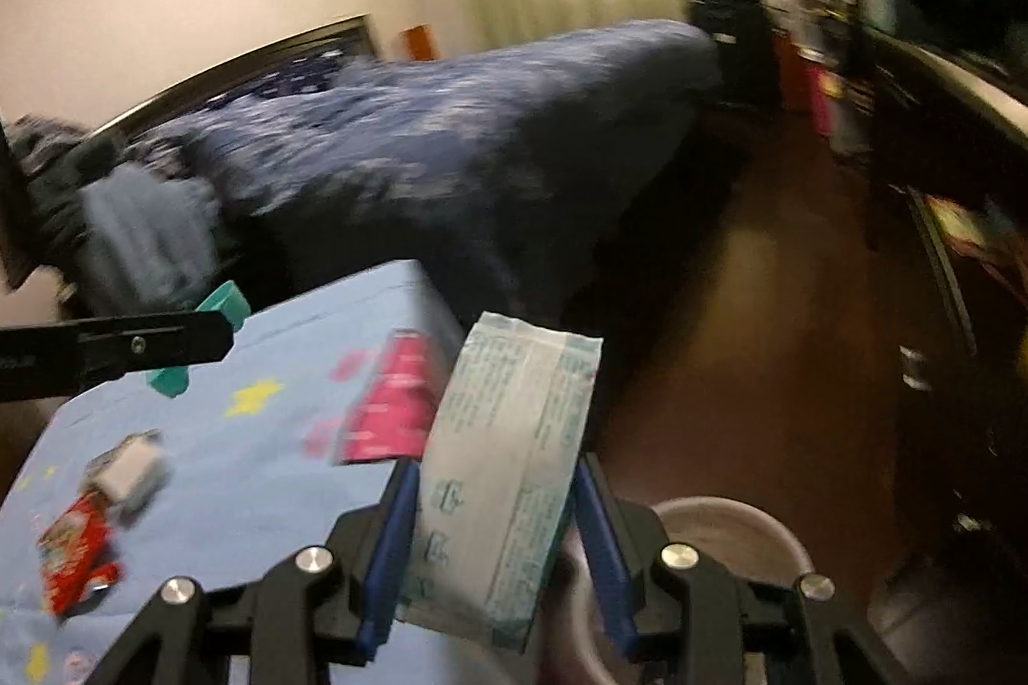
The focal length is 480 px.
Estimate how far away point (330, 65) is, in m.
2.107
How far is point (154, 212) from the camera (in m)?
0.725
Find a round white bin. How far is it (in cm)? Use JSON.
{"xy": [751, 545], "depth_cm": 40.5}
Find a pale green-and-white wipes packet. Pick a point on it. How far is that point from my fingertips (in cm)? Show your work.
Where the fingertips would meet: at (503, 477), depth: about 12.9 cm
Pale green-and-white wipes packet: at (509, 476), depth: about 11.3 cm
Forward = object depth - fingertip depth = 11.3 - 12.9 = -1.6 cm
Right of the fingertips: about 0.1 cm
Down from the fingertips: about -0.5 cm
Distance = sqrt(forward^2 + right^2 + down^2) = sqrt((-1.6)^2 + 0.1^2 + (-0.5)^2) = 1.7 cm
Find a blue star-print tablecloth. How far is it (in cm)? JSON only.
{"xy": [251, 491], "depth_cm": 24.0}
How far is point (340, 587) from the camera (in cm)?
7.1
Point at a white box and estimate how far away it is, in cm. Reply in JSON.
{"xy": [128, 476], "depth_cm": 24.7}
